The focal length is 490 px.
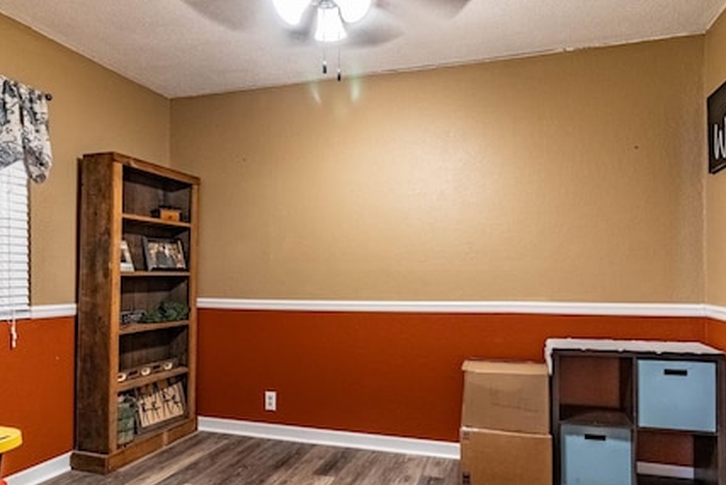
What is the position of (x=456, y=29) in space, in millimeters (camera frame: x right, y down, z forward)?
(504, -1127, 2713)

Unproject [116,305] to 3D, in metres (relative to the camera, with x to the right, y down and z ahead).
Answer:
(-1.43, 0.37, 2.81)

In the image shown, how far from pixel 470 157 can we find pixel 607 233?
3.02ft

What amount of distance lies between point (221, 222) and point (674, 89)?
2951 millimetres

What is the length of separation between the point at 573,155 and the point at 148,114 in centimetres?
286

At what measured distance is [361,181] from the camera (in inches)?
128

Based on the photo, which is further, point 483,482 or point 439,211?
point 439,211

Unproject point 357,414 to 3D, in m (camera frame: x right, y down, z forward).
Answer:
(-0.03, 1.14, 3.12)

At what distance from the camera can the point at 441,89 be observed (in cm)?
314

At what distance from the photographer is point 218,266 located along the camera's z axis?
11.7 ft

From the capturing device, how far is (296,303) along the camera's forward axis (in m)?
3.33

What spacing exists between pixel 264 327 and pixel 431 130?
1.74m

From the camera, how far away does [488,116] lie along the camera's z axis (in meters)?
3.04

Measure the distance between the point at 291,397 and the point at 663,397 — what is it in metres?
2.20

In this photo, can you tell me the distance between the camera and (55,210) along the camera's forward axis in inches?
110

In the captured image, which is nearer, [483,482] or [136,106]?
[483,482]

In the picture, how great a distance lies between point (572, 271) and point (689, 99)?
44.1 inches

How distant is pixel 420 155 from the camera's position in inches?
124

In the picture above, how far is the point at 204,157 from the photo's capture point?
3.65 m

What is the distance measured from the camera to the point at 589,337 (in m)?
2.77

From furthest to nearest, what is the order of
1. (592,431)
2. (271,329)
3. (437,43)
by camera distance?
(271,329), (437,43), (592,431)

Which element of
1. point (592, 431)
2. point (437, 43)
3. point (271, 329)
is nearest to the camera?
point (592, 431)
